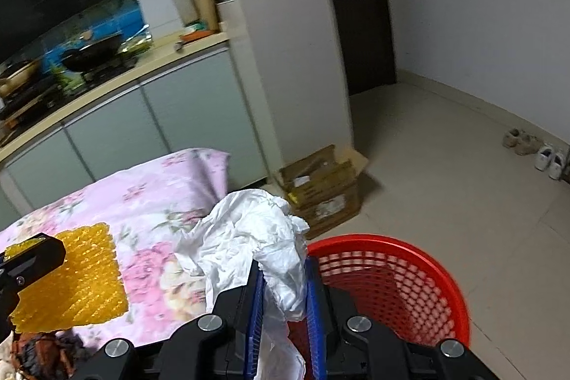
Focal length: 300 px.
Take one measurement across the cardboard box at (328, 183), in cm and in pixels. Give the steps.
Real size ≈ 29.7 cm
Edges: (313, 153), (346, 219)
Size in the image = √((346 - 313)² + (219 - 153)²) = 74 px
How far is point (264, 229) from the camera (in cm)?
12.6
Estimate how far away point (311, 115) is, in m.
1.096
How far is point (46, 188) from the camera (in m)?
1.015
